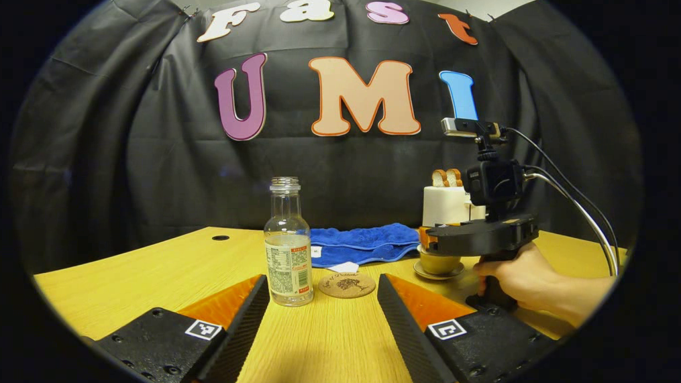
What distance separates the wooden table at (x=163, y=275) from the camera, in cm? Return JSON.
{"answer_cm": 27.7}
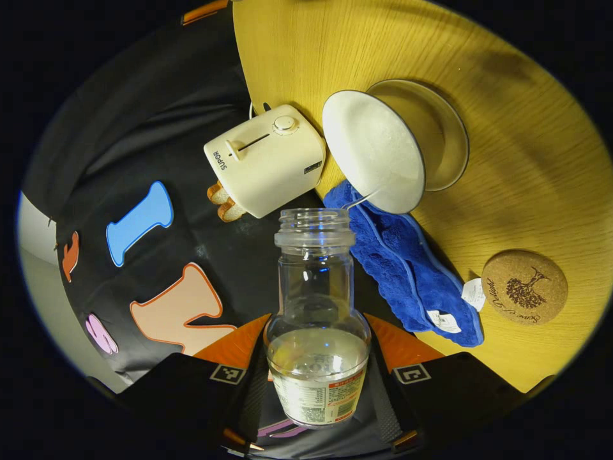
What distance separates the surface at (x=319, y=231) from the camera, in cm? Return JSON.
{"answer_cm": 8.8}
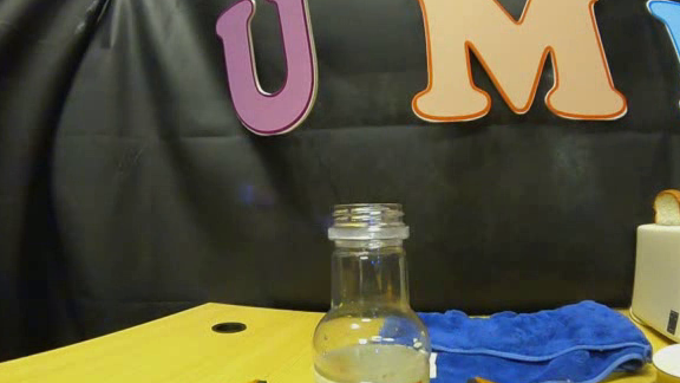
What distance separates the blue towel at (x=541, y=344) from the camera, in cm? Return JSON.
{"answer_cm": 32.6}
